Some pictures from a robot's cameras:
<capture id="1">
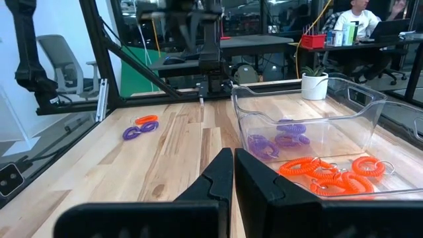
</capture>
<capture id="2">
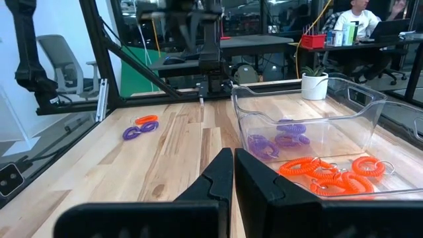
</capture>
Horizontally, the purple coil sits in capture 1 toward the right.
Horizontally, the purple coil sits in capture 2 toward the right.
